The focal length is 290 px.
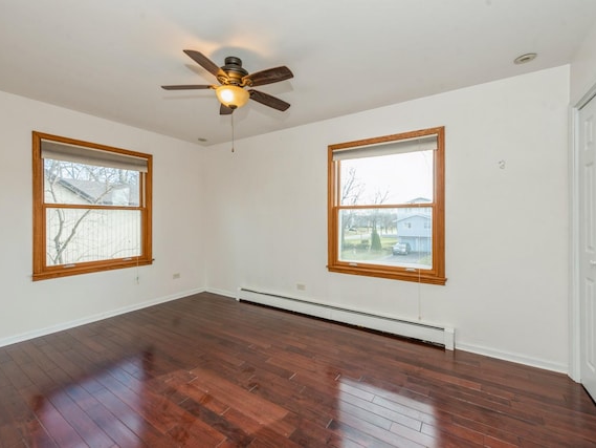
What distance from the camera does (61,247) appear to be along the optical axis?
3.64 meters

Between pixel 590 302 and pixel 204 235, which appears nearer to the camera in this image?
pixel 590 302

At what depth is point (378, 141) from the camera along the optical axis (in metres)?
3.62

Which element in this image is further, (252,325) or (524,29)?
(252,325)

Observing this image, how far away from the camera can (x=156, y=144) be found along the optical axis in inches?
182

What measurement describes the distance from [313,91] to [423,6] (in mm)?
1386

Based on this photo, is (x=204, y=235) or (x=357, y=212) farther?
(x=204, y=235)

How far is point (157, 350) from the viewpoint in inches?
119

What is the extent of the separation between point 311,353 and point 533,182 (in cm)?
274

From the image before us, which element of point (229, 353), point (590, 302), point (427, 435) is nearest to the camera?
point (427, 435)

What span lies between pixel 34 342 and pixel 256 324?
2.52m

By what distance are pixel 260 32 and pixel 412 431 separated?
2.98 m

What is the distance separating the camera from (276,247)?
4535 mm

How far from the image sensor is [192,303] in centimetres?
464

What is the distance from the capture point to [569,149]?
260 cm

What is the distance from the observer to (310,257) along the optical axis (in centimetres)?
420

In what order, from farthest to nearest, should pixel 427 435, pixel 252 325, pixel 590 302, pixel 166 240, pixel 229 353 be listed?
1. pixel 166 240
2. pixel 252 325
3. pixel 229 353
4. pixel 590 302
5. pixel 427 435

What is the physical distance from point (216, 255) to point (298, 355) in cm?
288

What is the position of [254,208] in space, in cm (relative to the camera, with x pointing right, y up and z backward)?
(-74, 26, -478)

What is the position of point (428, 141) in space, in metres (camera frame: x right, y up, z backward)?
(1.48, 0.94, -3.30)

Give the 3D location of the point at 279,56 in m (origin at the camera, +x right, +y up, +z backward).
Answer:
(-0.16, 1.43, -2.44)

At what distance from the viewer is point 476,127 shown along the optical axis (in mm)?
3045

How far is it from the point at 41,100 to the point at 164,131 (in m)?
1.52
